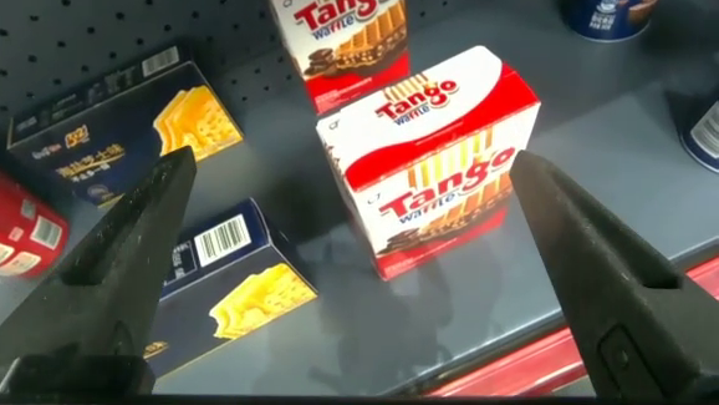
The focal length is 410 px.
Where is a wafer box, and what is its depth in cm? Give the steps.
Location: (92, 138)
Edges: (37, 171), (211, 88)
Span in pixels = sqrt((211 - 37)**2 + (171 - 88)**2) = 193 px
Physical span ~ 16.1 cm
Depth = focal length * physical span / span in pixels = 410 * 16.1 / 193 = 34.2 cm
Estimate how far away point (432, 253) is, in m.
0.287
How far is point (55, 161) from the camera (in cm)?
33.7
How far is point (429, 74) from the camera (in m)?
0.207
